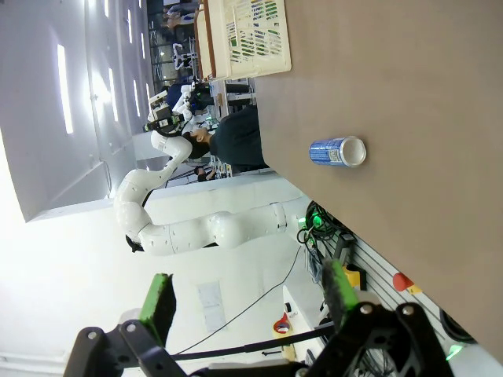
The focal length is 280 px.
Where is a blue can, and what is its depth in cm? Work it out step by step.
Position in the image: (337, 150)
Edge pixels: (337, 138), (337, 166)
Apparent size = 166 − 138 = 28 px
Real size ≈ 4.7 cm
Distance = focal length × real size / apparent size = 280 × 4.7 / 28 = 47.0 cm
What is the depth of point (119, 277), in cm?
197.1
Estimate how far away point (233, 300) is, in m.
2.29
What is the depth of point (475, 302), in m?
0.25
